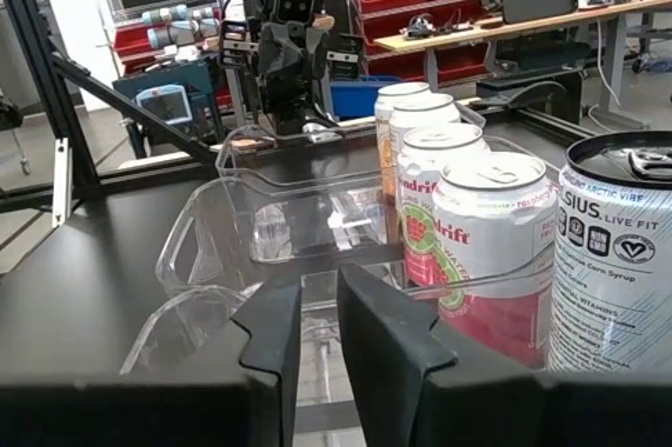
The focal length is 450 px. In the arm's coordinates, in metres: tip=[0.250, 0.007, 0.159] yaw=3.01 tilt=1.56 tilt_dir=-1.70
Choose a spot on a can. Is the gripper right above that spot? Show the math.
Can: pixel (635, 287)
Going straight down, the gripper lands: below the picture
Error right in the picture ≈ 0.105 m
Error up in the picture ≈ 0.036 m
Picture right, in the arm's axes = (cos(yaw), sin(yaw)) = (cos(3.01), sin(3.01)) = (-0.991, 0.131)
Picture up, in the arm's axes = (-sin(yaw), cos(yaw)) = (-0.131, -0.991)
Move = error right · picture right + error up · picture up = 0.105 · (-0.991, 0.131) + 0.036 · (-0.131, -0.991) = (-0.109, -0.022) m
Goal = tip + move = (0.250, 0.007) + (-0.109, -0.022) = (0.141, -0.015) m
Distance to move = √((-0.109)² + (-0.022)²) = 0.111 m
Lined up (within 0.02 m)? 0.111 ≥ 0.02, so no
